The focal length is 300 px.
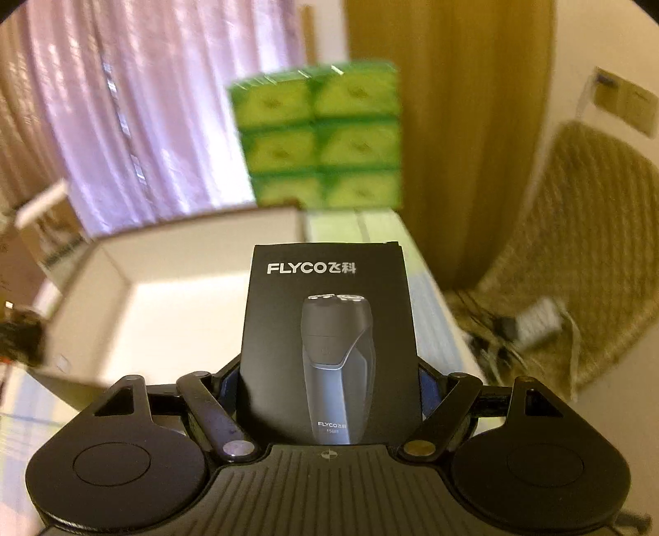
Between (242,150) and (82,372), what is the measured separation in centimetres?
43.2

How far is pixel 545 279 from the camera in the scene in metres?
0.61

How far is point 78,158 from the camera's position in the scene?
105.2cm

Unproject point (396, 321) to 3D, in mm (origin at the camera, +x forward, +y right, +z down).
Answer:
(123, 28, 15)

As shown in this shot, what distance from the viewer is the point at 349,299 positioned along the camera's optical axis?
0.411ft

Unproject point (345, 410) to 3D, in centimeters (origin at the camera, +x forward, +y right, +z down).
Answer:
(10.5, 0.6, 4.5)

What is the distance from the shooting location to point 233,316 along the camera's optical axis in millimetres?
407

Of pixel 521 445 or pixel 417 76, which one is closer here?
pixel 521 445

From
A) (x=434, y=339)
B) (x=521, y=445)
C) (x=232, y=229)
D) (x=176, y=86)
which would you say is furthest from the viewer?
(x=176, y=86)

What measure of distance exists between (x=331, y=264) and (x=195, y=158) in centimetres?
145.0

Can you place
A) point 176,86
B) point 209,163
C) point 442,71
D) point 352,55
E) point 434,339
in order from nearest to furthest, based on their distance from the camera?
point 434,339, point 352,55, point 442,71, point 176,86, point 209,163

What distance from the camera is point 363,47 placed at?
41.5cm

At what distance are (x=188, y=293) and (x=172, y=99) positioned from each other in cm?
114.3

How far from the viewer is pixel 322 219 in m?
0.54

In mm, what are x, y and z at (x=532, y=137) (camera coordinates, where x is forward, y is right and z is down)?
(585, 515, -375)

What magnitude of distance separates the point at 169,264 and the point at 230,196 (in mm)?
1150

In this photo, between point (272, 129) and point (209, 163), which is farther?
point (209, 163)

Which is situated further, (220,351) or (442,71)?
(442,71)

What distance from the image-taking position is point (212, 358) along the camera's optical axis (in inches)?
14.32

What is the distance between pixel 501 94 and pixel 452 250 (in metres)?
0.45

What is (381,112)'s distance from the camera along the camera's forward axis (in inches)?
16.04

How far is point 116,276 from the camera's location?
17.01 inches

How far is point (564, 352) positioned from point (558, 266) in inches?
7.93
